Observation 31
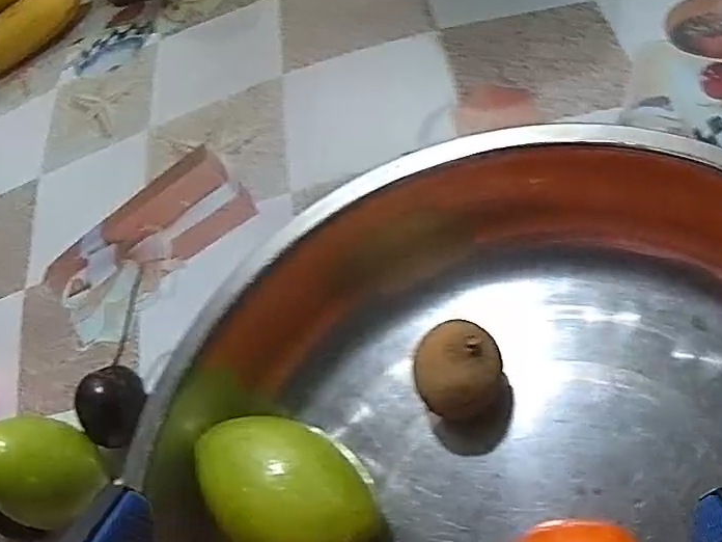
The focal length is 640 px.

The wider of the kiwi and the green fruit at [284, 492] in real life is the green fruit.
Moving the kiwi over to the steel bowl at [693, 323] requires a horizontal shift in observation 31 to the right.
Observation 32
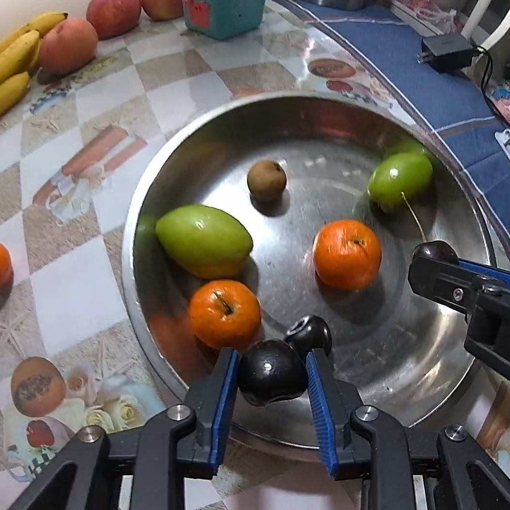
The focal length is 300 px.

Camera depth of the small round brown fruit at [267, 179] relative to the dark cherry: farther.
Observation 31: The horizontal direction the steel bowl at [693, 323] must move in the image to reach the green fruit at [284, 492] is left.
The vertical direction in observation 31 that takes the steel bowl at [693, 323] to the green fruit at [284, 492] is down.
